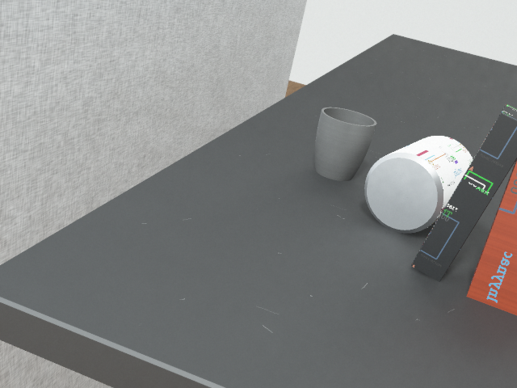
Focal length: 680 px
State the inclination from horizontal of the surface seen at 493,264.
~90 deg.
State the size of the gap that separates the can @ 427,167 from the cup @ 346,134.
~4 centimeters.
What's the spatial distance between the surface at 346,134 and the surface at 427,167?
~12 centimeters.
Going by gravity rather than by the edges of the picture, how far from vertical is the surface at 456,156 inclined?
~57 deg.
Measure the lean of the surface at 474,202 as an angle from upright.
~0 deg.
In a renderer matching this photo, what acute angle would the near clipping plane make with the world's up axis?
~22 deg.
